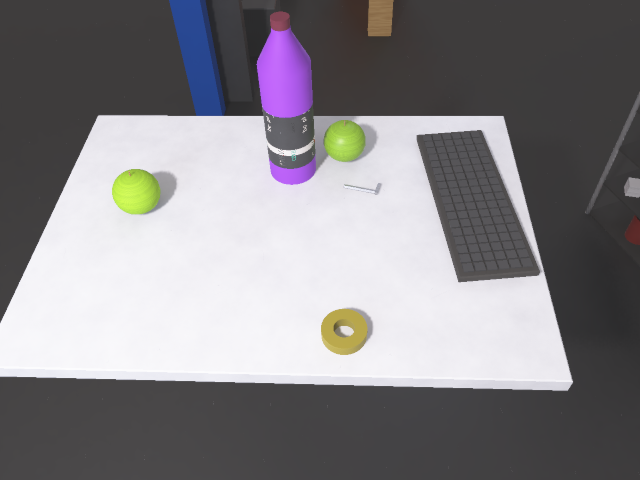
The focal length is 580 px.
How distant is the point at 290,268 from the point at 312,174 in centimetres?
22.2

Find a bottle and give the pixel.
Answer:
(287,104)

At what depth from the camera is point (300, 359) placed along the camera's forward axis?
85.3 cm

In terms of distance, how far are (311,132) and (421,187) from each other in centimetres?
22.8

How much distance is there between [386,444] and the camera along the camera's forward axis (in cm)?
153.4

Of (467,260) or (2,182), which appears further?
(2,182)

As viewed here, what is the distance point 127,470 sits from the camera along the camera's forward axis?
151.1cm

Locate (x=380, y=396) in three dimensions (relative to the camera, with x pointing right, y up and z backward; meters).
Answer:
(0.168, -0.435, -1.622)

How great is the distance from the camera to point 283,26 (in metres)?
0.88

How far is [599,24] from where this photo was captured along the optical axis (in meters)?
2.86

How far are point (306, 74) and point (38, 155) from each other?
179.6 cm

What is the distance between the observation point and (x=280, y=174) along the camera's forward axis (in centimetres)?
108.1

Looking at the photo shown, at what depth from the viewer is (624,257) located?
6.276 ft

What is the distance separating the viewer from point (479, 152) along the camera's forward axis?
111.0cm

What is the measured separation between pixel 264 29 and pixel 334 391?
174.3cm

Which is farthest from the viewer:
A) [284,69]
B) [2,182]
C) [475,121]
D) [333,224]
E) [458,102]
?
[458,102]

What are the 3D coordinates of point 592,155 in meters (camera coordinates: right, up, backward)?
(1.047, 0.325, -2.240)

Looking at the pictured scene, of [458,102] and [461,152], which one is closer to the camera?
[461,152]
